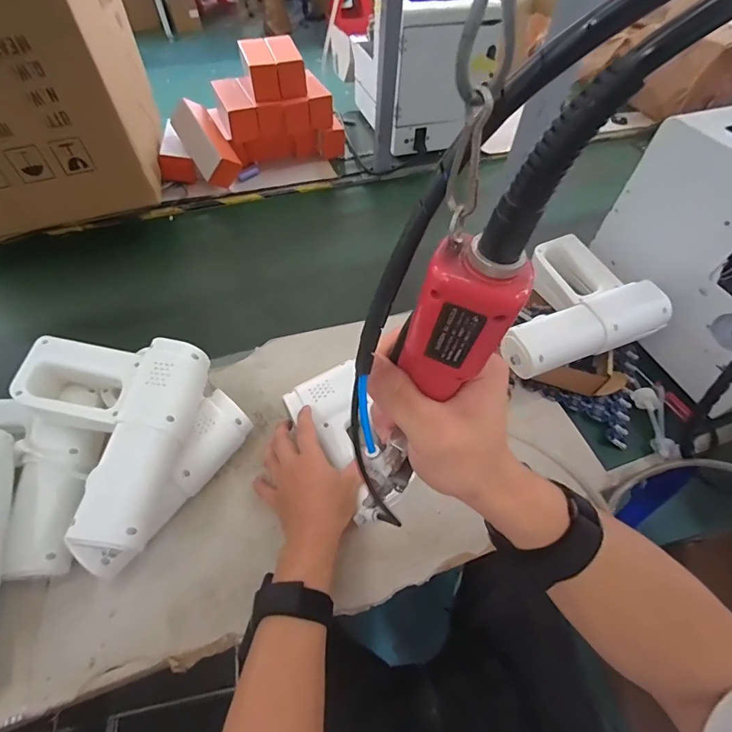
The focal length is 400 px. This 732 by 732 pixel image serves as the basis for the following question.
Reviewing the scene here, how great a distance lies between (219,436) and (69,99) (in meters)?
0.57

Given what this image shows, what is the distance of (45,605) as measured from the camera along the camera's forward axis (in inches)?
16.33

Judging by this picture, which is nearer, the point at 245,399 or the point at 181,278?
the point at 245,399

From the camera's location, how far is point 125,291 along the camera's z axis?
78.5 cm

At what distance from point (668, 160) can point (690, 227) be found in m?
0.09

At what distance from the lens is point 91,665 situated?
0.39m

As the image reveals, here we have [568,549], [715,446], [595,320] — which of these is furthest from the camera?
[715,446]

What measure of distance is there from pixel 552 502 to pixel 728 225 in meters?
0.44

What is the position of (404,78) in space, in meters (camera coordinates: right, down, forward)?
(0.074, -0.563, 0.772)

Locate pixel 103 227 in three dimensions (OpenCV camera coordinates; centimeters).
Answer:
(-52.2, -27.5, 78.3)

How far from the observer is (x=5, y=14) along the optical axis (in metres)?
0.50

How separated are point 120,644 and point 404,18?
0.99 meters

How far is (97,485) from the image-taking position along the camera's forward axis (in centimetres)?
37.3

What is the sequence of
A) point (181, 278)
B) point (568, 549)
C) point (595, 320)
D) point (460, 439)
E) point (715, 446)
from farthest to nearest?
point (181, 278)
point (715, 446)
point (595, 320)
point (568, 549)
point (460, 439)

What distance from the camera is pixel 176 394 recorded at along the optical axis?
42.1cm

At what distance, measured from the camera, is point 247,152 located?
876mm

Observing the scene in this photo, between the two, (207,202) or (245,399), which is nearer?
(245,399)

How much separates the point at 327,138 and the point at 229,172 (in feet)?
0.81

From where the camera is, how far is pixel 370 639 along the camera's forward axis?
97.9cm

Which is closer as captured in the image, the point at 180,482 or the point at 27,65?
the point at 180,482

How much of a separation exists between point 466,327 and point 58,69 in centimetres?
74.7

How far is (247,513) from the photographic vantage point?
18.74 inches

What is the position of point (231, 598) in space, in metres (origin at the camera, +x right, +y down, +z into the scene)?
(-0.139, 0.239, 0.421)
